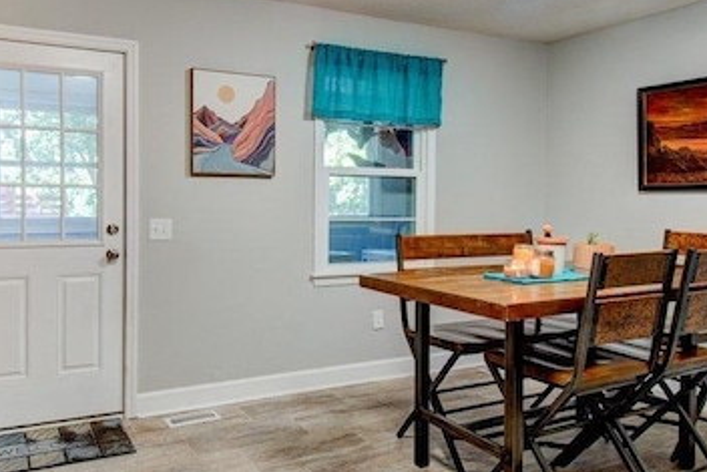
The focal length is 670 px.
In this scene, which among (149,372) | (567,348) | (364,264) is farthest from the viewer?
(364,264)

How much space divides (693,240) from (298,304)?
2206 millimetres

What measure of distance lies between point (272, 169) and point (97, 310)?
1277 mm

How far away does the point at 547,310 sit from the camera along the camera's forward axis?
231 centimetres

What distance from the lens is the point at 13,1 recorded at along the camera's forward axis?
319 cm

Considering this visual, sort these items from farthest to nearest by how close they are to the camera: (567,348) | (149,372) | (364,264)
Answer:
(364,264) → (149,372) → (567,348)

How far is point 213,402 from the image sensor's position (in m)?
3.77

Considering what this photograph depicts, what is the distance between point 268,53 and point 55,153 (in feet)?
4.41

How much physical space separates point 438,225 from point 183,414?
2.11 metres

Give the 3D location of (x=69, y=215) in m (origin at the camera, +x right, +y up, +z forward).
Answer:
(-1.47, 0.10, 3.36)

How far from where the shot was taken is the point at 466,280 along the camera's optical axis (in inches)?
113

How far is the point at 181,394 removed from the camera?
367 cm

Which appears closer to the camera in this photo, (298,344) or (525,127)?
(298,344)

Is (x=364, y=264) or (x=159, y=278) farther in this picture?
(x=364, y=264)

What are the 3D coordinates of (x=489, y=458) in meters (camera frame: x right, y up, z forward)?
(0.62, -1.03, 3.09)

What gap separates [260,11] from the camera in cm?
388

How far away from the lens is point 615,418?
266 centimetres

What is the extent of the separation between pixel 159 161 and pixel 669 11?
10.4ft

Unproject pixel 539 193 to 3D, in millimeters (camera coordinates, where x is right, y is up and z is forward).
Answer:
(1380, 309, 5113)

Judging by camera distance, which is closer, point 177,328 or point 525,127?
point 177,328

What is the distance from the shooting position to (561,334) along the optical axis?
10.5 ft

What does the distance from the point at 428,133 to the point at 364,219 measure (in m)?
0.75

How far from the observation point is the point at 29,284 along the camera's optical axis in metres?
3.27
